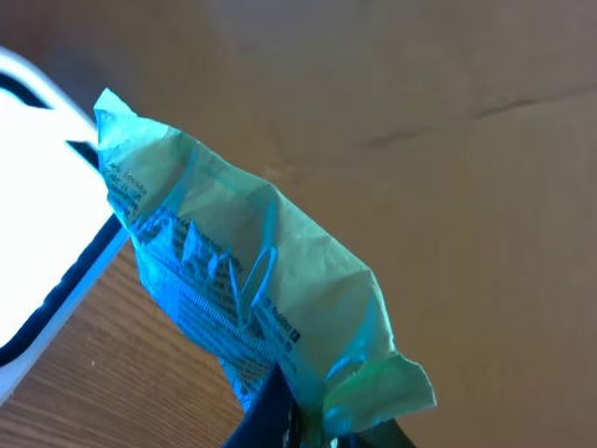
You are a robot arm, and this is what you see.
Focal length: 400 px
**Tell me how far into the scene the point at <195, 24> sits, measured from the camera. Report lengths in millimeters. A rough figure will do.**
197 millimeters

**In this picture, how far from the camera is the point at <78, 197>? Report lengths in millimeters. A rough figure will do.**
156 millimeters

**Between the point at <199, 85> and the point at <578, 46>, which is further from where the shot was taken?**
the point at <199, 85>

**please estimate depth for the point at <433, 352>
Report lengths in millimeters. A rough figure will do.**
390 millimeters

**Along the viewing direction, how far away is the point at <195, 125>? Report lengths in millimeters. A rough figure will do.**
242 millimeters

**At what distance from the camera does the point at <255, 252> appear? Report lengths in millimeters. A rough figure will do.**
89 millimeters

